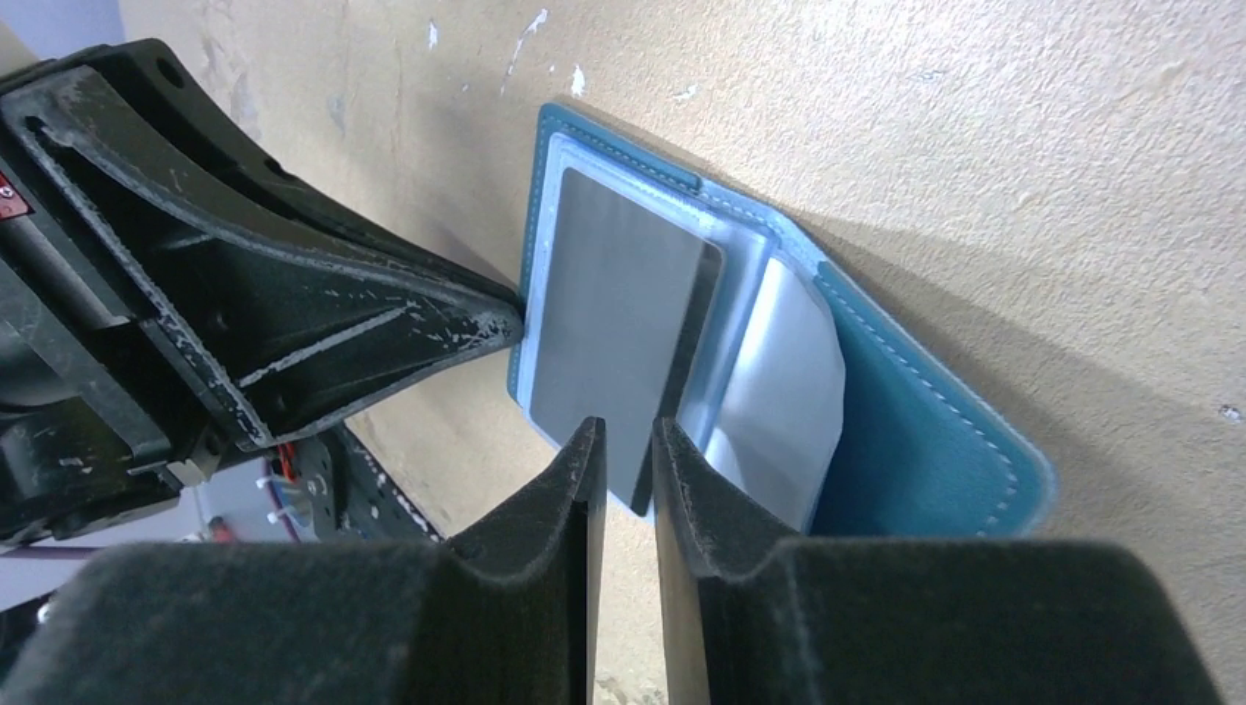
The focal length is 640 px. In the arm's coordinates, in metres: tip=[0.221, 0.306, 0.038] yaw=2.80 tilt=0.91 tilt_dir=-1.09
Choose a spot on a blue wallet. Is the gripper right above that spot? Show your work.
Blue wallet: pixel (936, 473)
Spot straight below the gripper: (681, 404)
Gap right in the picture ≈ 0.061 m
Gap up in the picture ≈ 0.002 m
Picture right, in the arm's axes = (cos(yaw), sin(yaw)) = (cos(2.80), sin(2.80)) = (-0.942, 0.335)
Picture up, in the arm's axes = (-sin(yaw), cos(yaw)) = (-0.335, -0.942)
Move = gap right * picture right + gap up * picture up = 0.061 * (-0.942, 0.335) + 0.002 * (-0.335, -0.942) = (-0.058, 0.019) m
Target = tip + move = (0.221, 0.306) + (-0.058, 0.019) = (0.163, 0.325) m
Distance to move = sqrt((-0.058)^2 + 0.019^2) = 0.061 m
Lined up (within 0.02 m)? 0.061 >= 0.02, so no
